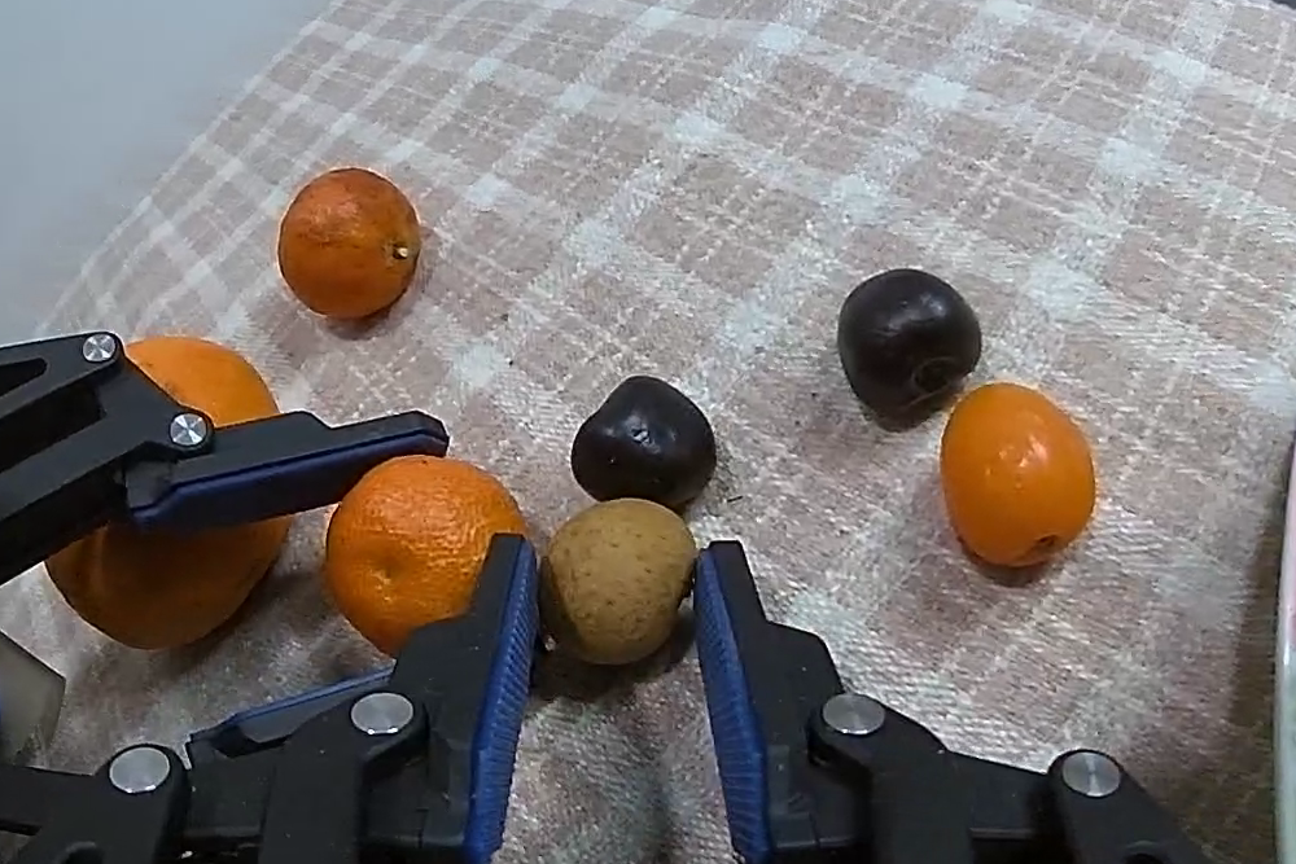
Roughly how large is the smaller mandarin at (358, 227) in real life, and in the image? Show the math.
Physical size ≈ 3.9 cm
Opposite edges: (316, 312), (383, 178)
Apparent size = sqrt((383 - 316)^2 + (312 - 178)^2) = 150 px
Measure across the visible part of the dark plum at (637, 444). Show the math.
Physical size ≈ 2.2 cm
Opposite edges: (598, 408), (694, 498)
Apparent size = sqrt((694 - 598)^2 + (498 - 408)^2) = 132 px
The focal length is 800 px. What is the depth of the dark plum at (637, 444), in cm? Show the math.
Depth = focal length * physical size / apparent size = 800 * 2.2 / 132 = 13.3 cm
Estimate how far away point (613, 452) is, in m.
0.132
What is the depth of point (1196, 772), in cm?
8.1
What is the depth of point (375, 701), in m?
0.079
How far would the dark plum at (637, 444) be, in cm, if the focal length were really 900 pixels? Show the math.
Depth = focal length * physical size / apparent size = 900 * 2.2 / 132 = 15.0 cm
